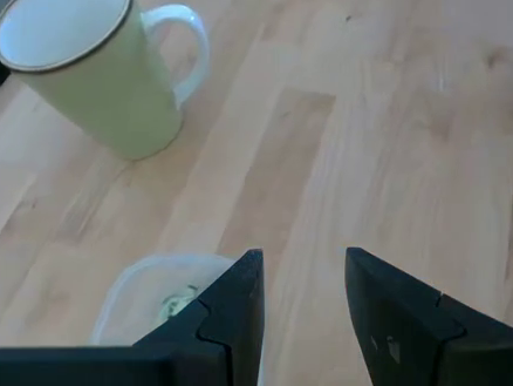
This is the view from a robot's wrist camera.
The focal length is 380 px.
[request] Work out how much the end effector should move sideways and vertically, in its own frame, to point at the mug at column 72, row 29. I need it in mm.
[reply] Left 130 mm, then up 71 mm.
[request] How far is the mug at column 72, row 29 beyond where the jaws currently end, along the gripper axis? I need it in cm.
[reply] 15.3 cm.
